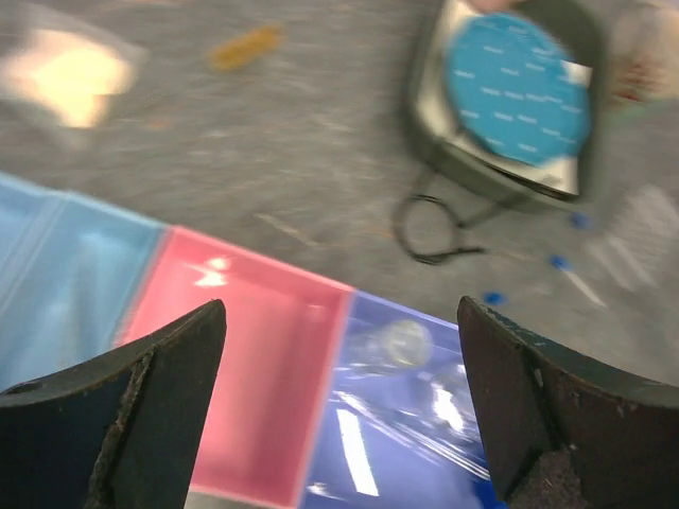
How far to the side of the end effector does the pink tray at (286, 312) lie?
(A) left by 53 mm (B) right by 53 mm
A
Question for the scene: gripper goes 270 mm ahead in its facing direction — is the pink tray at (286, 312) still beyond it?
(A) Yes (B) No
B
